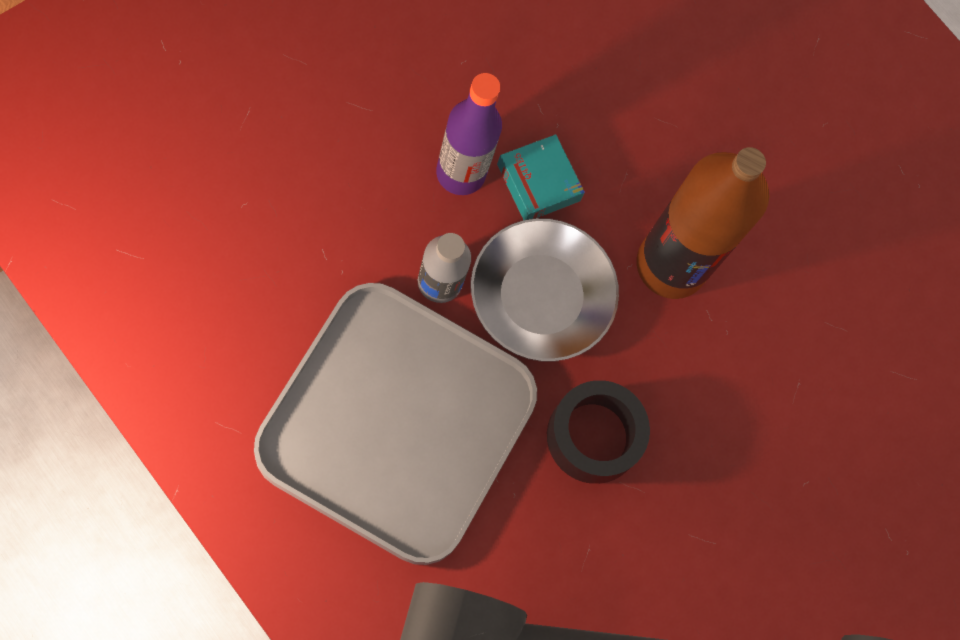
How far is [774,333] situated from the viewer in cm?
171.0

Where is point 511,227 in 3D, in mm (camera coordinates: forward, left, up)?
(1680, -37, 108)

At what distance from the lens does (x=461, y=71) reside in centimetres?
175.9

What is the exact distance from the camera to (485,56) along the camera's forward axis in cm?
176.9

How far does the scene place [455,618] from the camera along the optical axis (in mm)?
1203

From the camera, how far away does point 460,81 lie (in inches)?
69.08

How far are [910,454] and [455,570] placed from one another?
555 mm

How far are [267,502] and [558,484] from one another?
325mm

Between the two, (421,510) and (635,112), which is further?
(635,112)

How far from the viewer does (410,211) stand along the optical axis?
1.70 metres

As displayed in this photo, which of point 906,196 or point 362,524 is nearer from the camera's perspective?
point 362,524

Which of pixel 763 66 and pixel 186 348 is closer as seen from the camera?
pixel 186 348

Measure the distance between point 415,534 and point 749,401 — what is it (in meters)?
0.42

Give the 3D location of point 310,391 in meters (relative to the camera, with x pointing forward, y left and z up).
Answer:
(1.616, 0.190, -0.080)

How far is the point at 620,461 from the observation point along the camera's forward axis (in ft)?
5.22

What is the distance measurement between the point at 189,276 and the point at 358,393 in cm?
23.6

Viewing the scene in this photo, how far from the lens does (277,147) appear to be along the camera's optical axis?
5.577ft
